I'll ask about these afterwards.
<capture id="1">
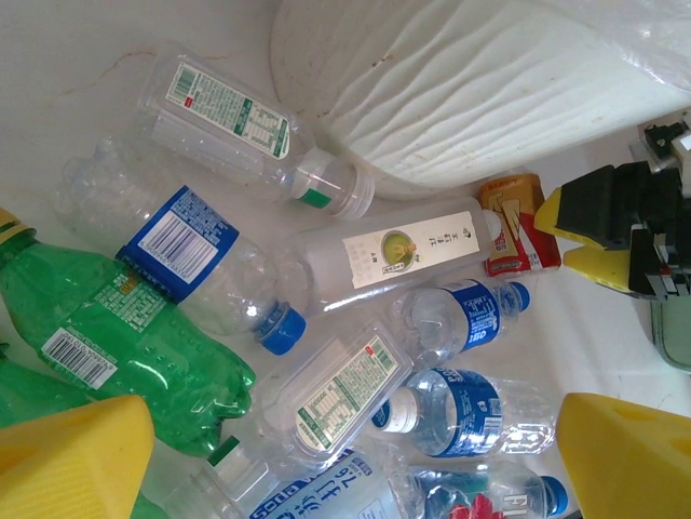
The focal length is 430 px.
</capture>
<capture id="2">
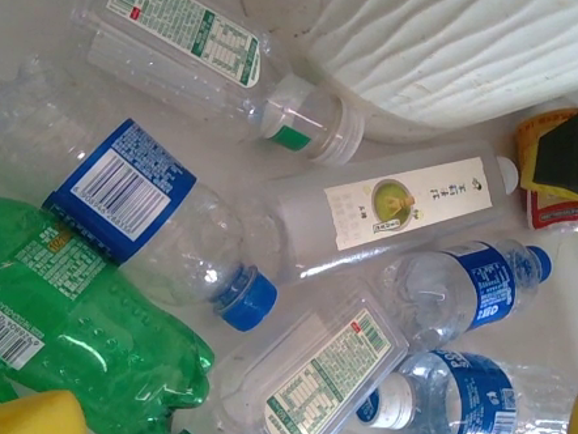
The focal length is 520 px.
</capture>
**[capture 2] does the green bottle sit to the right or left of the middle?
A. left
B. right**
A.

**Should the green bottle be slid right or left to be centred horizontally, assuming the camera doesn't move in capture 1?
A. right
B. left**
A.

